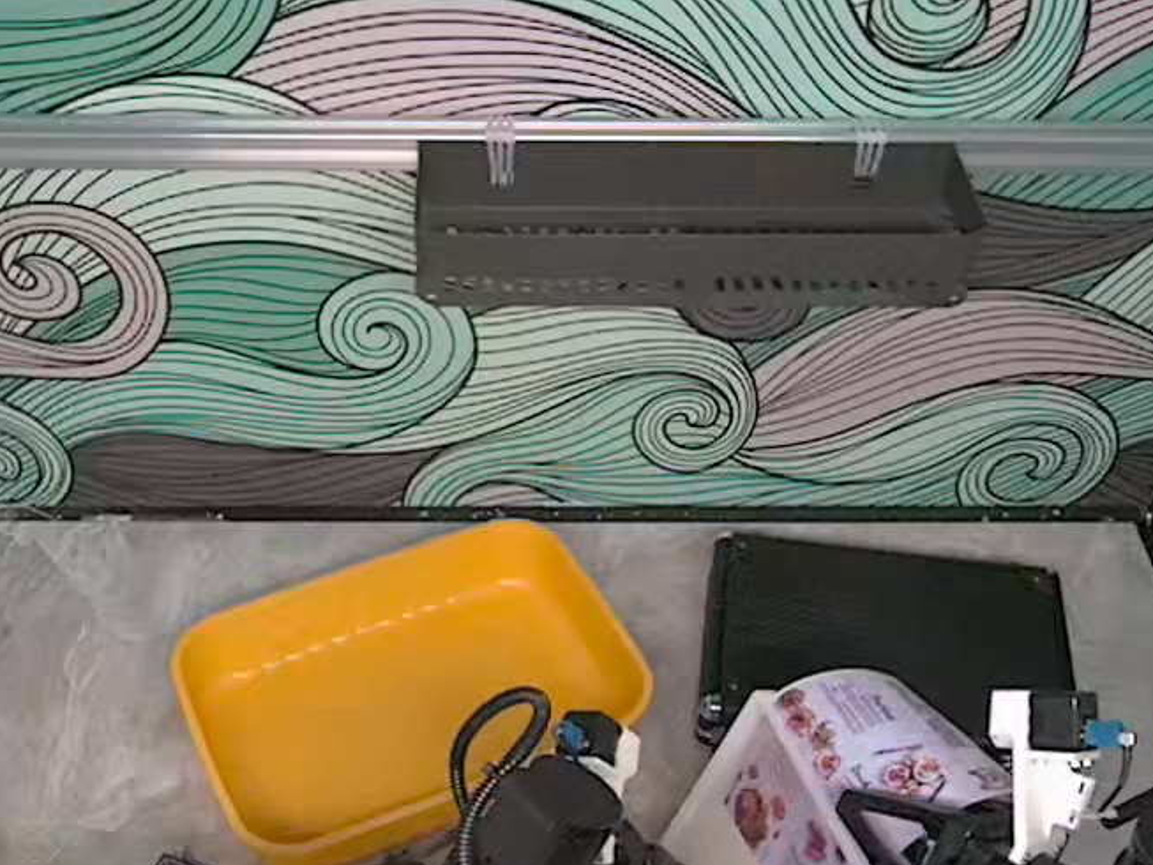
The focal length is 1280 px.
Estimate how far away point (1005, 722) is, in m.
0.678
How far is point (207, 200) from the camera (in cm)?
103.3
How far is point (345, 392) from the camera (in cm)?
117.6
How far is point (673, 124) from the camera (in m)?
0.972
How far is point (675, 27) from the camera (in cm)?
92.2
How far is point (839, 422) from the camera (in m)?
1.211
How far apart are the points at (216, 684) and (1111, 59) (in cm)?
84.3
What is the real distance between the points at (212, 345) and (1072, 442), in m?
0.810
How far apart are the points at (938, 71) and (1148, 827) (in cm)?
61.4
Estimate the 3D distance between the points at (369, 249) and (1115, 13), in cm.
58.2
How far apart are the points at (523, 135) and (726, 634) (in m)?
0.426
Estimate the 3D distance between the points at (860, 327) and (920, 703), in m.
0.435
